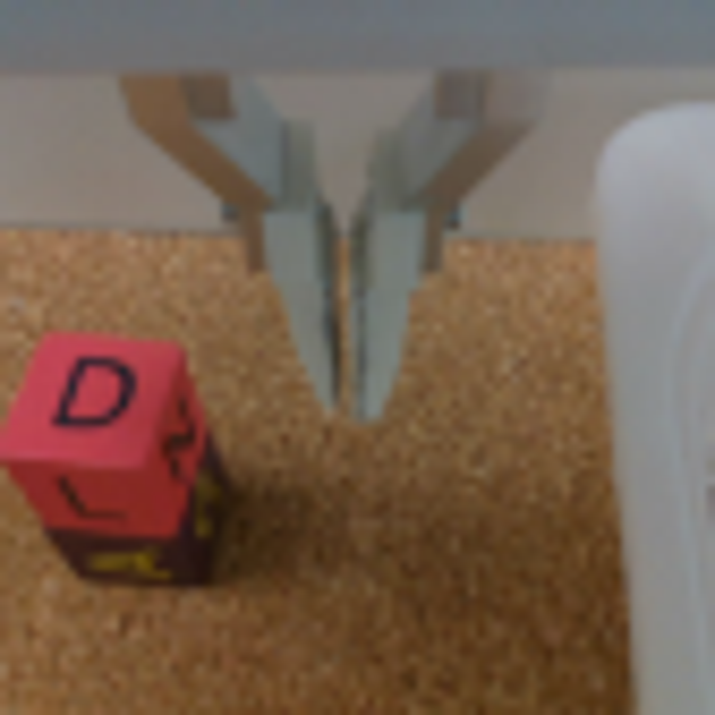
whats closer to the camera point 438,659 or the pink block near 97,429

pink block near 97,429

whats closer to the camera point 693,234 or point 174,506

point 693,234

whats closer to the camera point 157,251 or point 29,438

point 29,438

Work out how far point 29,438 is from the pink block near 97,429. Report lengths in centimetres. Just the number.

1.5

